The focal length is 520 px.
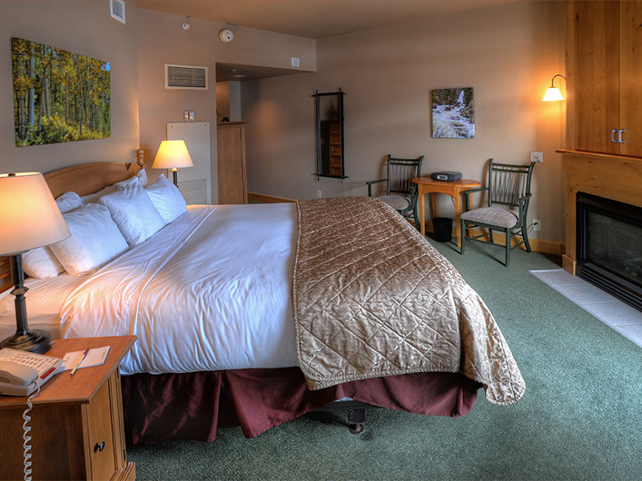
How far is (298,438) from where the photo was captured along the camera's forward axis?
2196 millimetres

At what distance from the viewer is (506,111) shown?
5.38m

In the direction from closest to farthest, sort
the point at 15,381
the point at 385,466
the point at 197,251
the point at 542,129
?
1. the point at 15,381
2. the point at 385,466
3. the point at 197,251
4. the point at 542,129

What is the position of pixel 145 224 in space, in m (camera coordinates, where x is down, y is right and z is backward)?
(-0.10, -1.08, -3.21)

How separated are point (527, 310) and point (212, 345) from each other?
8.14 feet

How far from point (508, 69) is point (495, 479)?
448 cm

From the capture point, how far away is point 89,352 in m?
1.80

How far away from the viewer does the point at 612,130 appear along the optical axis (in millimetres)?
3691

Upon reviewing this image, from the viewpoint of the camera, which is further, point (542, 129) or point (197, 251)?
point (542, 129)

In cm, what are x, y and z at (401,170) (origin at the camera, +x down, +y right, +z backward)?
(-87, 99, -639)

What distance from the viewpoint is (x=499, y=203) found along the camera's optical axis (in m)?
5.57

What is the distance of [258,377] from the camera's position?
6.94 ft

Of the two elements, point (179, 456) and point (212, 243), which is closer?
point (179, 456)

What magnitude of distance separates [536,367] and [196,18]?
4861 millimetres

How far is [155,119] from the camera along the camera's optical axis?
17.3 feet

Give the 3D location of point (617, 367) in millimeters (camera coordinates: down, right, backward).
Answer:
(678, 1585, -2770)

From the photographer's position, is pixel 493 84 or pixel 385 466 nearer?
pixel 385 466

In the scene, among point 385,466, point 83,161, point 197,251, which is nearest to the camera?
point 385,466

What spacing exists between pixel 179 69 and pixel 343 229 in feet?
10.8

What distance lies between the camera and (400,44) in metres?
6.14

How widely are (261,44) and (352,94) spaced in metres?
1.30

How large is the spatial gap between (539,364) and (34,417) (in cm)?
242

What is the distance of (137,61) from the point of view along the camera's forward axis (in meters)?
4.95
